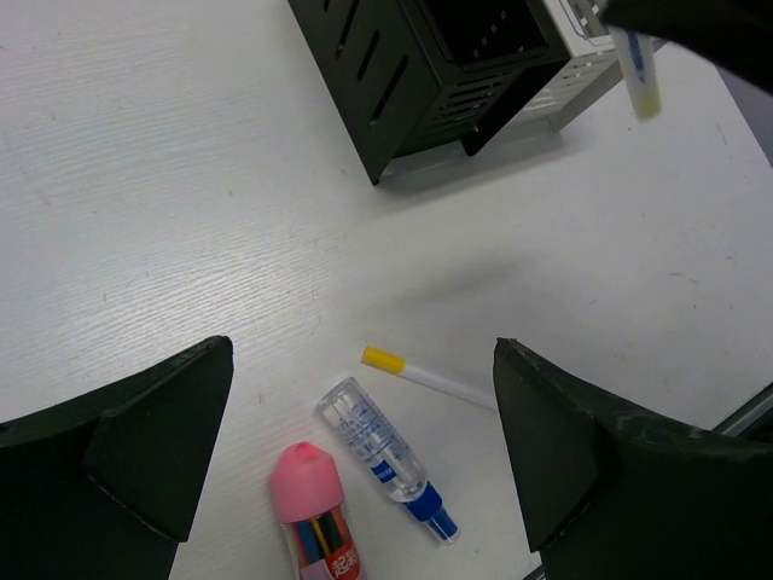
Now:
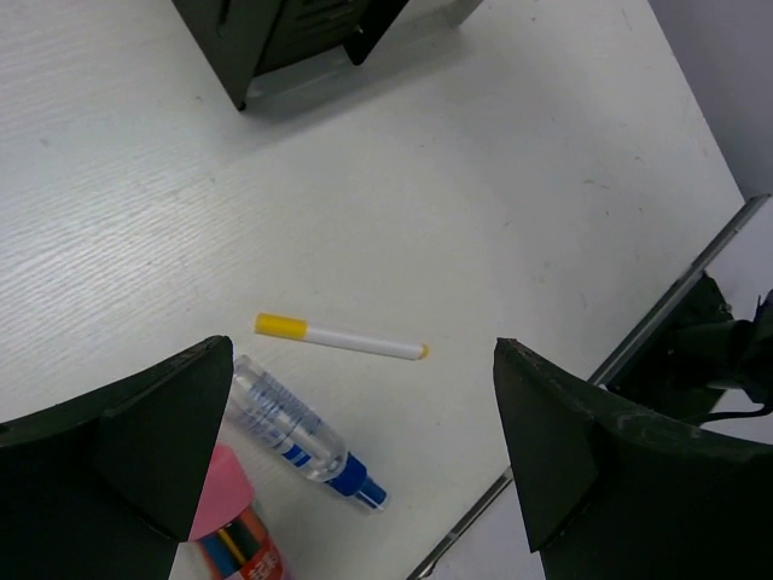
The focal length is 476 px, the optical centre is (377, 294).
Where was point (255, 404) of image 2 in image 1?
[356, 418]
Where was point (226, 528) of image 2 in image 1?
[317, 519]
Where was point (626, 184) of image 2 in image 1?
[716, 281]
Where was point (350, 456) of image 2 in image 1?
[429, 484]
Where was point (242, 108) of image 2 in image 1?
[376, 183]
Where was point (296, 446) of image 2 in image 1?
[385, 462]
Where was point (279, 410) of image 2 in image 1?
[375, 428]
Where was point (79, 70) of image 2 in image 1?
[263, 145]
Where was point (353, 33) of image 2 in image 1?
[470, 131]
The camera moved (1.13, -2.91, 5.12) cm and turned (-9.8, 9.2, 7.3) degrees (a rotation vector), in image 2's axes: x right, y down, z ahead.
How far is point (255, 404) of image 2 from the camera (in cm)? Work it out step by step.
Match in image 1: (356, 418)
Lens distortion: small
With the camera's turn undone = (356, 418) rotated by (9.8, -9.2, -7.3) degrees = (291, 342)
Shift in y = 342 - 404 = -62 px
Pixels from centre = 342 - 294 = 48 px
Depth = (focal length * move down - pixels from centre * move ahead) / shift = (476 * (-2.91) - 48 * 5.12) / (-62) = (-1385.16 - 245.76) / (-62) = -1630.92 / (-62) = 26.3 cm
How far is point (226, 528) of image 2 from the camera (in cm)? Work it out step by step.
Match in image 1: (317, 519)
Lens distortion: small
With the camera's turn undone = (317, 519) rotated by (9.8, -9.2, -7.3) degrees = (267, 441)
Shift in y = 441 - 528 = -87 px
Pixels from centre = 441 - 294 = 147 px
Depth = (focal length * move down - pixels from centre * move ahead) / shift = (476 * (-2.91) - 147 * 5.12) / (-87) = (-1385.16 - 752.64) / (-87) = -2137.8 / (-87) = 24.6 cm
